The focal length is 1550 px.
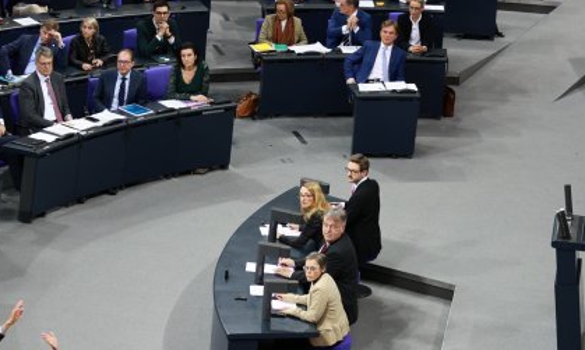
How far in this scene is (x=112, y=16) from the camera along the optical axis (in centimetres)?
1765

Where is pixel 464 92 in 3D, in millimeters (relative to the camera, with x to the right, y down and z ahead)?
(2010, -967, 18517)

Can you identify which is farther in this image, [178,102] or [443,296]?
[178,102]

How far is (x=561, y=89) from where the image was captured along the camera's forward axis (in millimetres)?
18378

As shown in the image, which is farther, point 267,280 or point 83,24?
point 83,24

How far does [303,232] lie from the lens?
42.4ft

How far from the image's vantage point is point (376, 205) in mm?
13470

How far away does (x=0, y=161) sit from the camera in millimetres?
14933

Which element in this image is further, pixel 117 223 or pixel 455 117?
pixel 455 117

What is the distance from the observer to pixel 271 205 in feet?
45.3

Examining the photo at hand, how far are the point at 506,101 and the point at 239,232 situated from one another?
19.2 feet

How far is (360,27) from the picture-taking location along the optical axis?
58.3 ft

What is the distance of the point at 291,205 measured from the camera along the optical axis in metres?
13.8

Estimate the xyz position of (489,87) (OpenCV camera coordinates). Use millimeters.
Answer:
(2313, -1036, 18607)

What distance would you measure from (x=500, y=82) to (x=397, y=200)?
12.3ft

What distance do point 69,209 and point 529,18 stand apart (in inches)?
318

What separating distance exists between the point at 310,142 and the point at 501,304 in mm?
4547

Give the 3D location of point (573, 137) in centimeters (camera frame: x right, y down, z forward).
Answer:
(302, -40, 1712)

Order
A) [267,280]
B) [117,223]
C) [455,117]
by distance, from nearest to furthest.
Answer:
[267,280] < [117,223] < [455,117]

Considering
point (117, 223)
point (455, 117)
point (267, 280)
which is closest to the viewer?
point (267, 280)

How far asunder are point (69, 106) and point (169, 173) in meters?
1.30

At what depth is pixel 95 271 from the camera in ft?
45.2

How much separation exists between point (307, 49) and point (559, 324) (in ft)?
20.3
